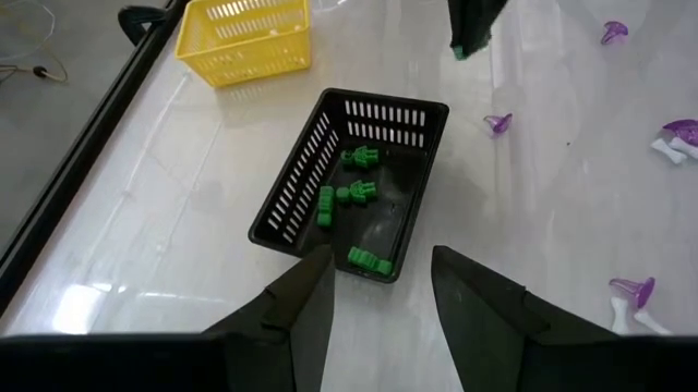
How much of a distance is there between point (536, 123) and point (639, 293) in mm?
161

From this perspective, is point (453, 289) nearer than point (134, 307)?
Yes

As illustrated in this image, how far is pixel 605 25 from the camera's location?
0.37 meters

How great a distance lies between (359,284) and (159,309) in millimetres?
171

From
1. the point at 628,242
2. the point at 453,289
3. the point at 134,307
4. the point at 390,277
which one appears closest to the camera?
the point at 453,289

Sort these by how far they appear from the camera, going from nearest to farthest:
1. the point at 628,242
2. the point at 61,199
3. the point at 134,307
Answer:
the point at 628,242 < the point at 134,307 < the point at 61,199

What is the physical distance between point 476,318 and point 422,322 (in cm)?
19.1

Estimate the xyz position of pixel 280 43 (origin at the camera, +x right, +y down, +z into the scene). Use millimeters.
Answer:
(-78, -171, 384)

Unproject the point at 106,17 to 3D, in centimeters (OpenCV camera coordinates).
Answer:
(-161.4, -119.1, 229.2)

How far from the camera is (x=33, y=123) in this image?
187.3 centimetres

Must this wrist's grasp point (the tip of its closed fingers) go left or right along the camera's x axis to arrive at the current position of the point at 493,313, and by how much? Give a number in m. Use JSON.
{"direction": "right", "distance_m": 0.018}

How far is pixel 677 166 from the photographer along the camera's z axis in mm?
279

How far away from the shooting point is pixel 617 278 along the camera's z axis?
246mm

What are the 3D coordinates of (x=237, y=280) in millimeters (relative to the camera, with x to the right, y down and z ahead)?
(-97, 69, 297)

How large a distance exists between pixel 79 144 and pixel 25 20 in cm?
311.7

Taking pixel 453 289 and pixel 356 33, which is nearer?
pixel 453 289

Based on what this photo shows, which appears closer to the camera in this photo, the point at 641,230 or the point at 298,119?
the point at 641,230

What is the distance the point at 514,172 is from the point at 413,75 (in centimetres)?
15.4

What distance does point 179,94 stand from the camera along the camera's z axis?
1.435 ft

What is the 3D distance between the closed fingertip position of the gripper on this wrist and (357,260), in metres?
0.16

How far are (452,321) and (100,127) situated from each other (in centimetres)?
46.9

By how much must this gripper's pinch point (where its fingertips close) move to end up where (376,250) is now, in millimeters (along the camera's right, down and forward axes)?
(10, 23, 176)

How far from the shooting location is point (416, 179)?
1.021ft

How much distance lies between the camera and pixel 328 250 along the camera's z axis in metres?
0.10

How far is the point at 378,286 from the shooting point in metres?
0.27

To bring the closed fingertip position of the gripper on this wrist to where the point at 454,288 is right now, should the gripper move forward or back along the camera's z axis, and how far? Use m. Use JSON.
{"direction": "back", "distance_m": 0.022}

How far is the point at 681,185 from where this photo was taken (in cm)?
27.1
